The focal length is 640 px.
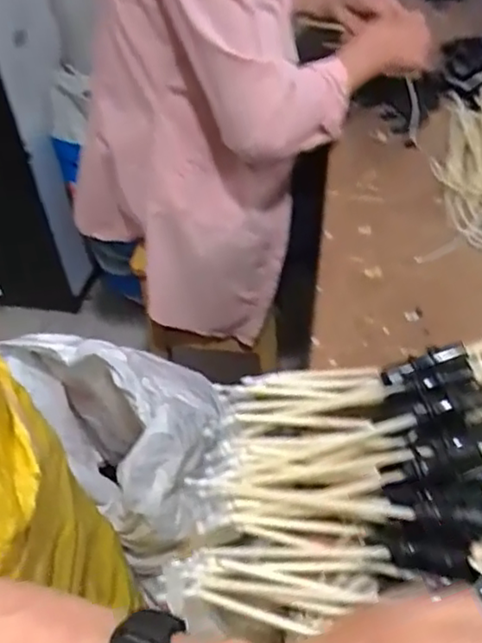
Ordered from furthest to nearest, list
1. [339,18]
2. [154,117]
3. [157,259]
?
[339,18] → [157,259] → [154,117]

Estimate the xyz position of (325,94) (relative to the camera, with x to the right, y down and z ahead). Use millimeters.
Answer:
(97, -261, 757)

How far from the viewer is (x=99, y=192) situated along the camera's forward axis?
1068 millimetres

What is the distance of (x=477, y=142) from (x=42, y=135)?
0.884m

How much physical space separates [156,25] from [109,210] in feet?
1.319

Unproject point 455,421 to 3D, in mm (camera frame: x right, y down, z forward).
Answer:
(141, 66, 421)

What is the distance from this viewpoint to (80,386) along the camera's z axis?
36.74 inches

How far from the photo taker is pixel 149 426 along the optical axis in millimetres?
807

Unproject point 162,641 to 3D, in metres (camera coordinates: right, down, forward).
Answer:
(-0.036, 0.146, 0.287)

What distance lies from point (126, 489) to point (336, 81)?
556 mm

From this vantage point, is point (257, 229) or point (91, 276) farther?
point (91, 276)

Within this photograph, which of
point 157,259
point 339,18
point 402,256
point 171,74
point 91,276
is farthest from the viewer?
point 91,276

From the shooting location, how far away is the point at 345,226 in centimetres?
72.8

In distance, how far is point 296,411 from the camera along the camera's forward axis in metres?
0.509

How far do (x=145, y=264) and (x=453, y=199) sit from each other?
1.537ft

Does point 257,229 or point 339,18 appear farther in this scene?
point 339,18

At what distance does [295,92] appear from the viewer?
0.726 m

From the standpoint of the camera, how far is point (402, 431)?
0.441 metres

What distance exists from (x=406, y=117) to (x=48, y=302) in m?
1.066

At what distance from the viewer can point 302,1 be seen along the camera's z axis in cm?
107.6

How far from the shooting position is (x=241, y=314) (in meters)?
1.037

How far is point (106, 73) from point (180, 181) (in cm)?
16.8
